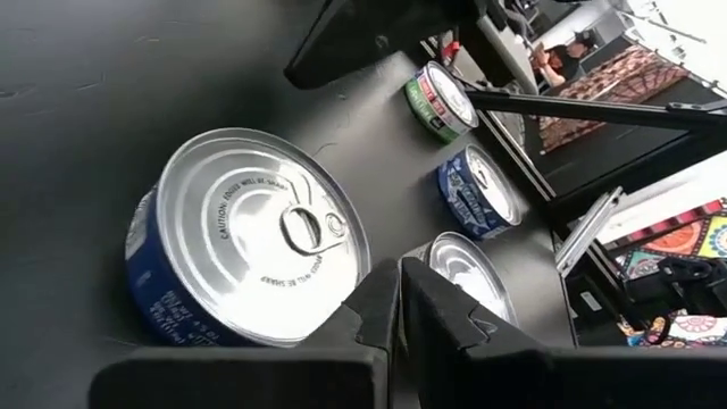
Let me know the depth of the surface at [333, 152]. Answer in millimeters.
235 millimeters
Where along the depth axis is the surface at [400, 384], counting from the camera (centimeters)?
17.9 centimeters
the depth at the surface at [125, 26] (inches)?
6.5 inches
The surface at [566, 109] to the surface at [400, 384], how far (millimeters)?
431 millimeters
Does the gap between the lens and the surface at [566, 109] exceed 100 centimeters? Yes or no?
no
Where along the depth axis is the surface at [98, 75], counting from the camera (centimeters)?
14.4 centimeters
